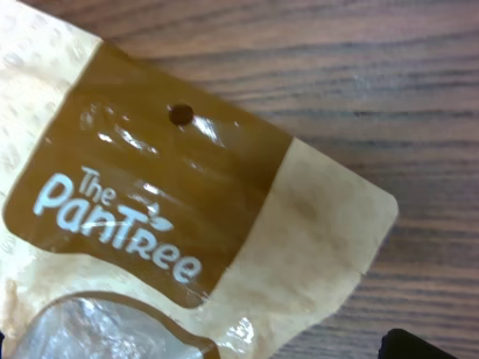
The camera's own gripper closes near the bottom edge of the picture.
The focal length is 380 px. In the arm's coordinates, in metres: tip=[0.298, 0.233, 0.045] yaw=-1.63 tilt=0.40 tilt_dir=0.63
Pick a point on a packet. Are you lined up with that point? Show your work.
Packet: at (204, 205)
Going straight down, the gripper lands at: (221, 305)
Offset right in the image ~ -0.005 m
Offset up in the image ~ 0.033 m
Image right, in the arm's axes = (cos(yaw), sin(yaw)) = (cos(-1.63), sin(-1.63)) = (-0.059, -0.998)
Image up, in the arm's axes = (-sin(yaw), cos(yaw)) = (0.998, -0.059)
Move = offset right * image right + offset up * image up = -0.005 * (-0.059, -0.998) + 0.033 * (0.998, -0.059) = (0.033, 0.003) m
New position = tip + move = (0.298, 0.233) + (0.033, 0.003) = (0.331, 0.236) m
Distance to move = sqrt(0.033**2 + 0.003**2) = 0.033 m
Lined up (within 0.02 m)? 0.033 >= 0.02, so no
